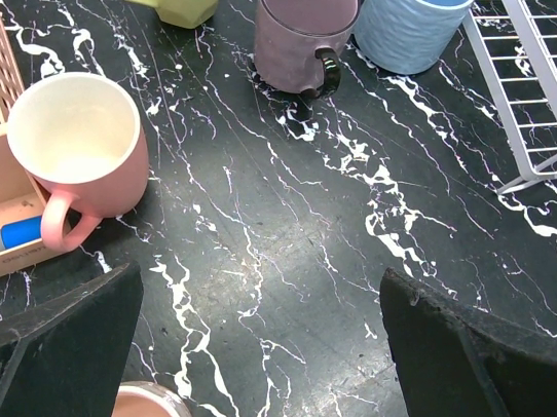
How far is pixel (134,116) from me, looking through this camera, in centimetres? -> 26.8 centimetres
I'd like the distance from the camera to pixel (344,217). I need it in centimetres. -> 37.8 centimetres
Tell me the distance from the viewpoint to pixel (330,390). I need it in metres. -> 0.321 metres
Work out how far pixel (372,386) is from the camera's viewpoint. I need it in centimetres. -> 32.8 centimetres
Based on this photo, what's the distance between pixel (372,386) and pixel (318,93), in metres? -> 0.272 metres
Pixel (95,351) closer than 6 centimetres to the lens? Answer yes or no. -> No
